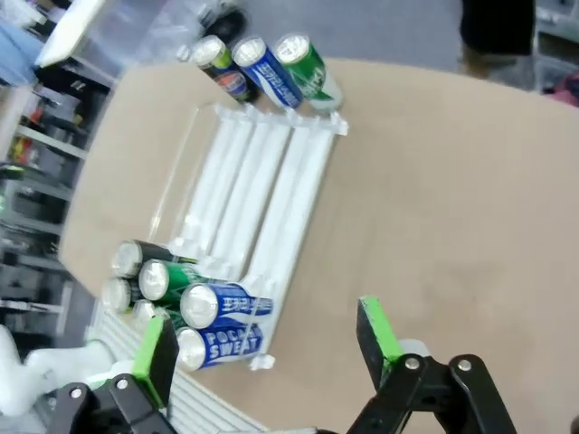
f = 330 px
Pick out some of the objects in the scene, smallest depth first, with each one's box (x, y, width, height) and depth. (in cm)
- blue soda can: [176, 325, 87, 46], 34.5 cm
- blue soda can: [180, 283, 93, 46], 35.1 cm
- green soda can: [274, 33, 69, 79], 37.4 cm
- green soda can: [138, 259, 73, 47], 38.7 cm
- green soda can: [131, 299, 25, 33], 39.3 cm
- blue soda can: [233, 37, 70, 71], 40.8 cm
- black soda can: [111, 240, 85, 38], 41.5 cm
- black soda can: [191, 35, 70, 68], 43.9 cm
- white can rack: [169, 105, 178, 265], 50.9 cm
- white can rack: [86, 304, 181, 130], 66.7 cm

